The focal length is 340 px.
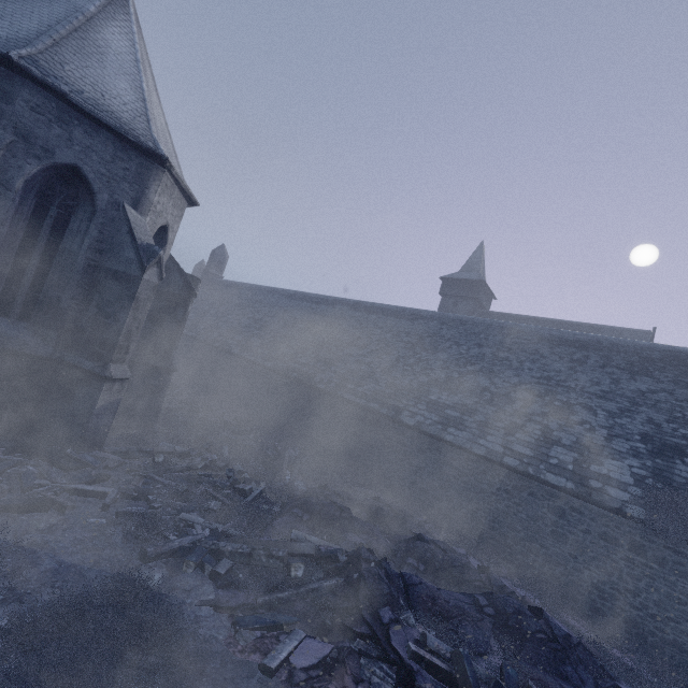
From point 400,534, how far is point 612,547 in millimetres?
5444

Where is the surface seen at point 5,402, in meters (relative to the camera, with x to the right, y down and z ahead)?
(-7.19, 1.25, 7.31)

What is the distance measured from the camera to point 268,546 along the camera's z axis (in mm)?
6543

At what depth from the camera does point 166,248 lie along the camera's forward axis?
34.3 feet

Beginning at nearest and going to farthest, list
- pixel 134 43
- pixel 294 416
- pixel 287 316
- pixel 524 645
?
pixel 524 645 < pixel 134 43 < pixel 294 416 < pixel 287 316

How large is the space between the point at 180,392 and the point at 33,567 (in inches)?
516

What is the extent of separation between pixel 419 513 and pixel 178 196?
42.0 feet

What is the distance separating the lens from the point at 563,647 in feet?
20.0

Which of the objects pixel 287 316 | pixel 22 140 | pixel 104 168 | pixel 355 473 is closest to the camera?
pixel 22 140

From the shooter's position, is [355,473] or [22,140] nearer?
[22,140]

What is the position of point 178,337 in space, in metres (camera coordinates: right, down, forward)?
(-5.39, -0.23, 11.23)

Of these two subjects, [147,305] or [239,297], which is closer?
[147,305]

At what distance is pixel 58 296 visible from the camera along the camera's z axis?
7.73 m

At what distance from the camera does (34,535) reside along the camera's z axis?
5.44m

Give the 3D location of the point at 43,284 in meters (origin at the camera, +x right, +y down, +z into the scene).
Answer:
(-6.72, -1.33, 7.70)

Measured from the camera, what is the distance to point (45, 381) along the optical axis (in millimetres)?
7762

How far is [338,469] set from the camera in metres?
13.4

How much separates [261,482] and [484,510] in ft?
22.9

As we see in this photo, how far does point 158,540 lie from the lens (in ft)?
19.6

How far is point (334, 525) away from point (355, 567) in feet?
5.60

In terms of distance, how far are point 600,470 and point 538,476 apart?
5.69 ft

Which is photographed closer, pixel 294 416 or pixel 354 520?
pixel 354 520

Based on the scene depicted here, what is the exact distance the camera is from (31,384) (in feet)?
24.8
